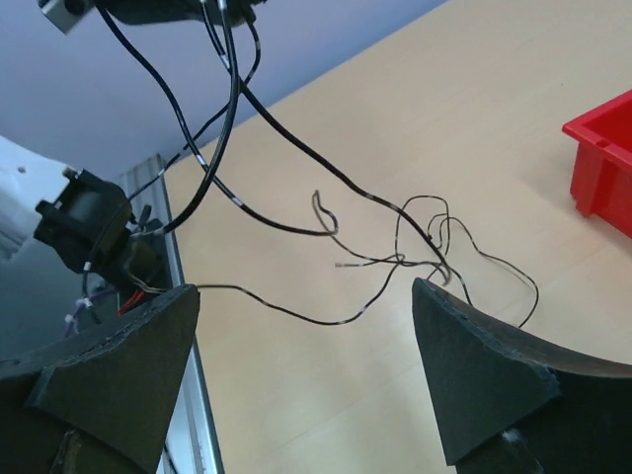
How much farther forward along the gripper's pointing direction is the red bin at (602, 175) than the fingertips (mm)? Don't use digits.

One hundred forty-one millimetres

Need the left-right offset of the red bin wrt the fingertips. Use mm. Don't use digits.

Two hundred twenty millimetres right

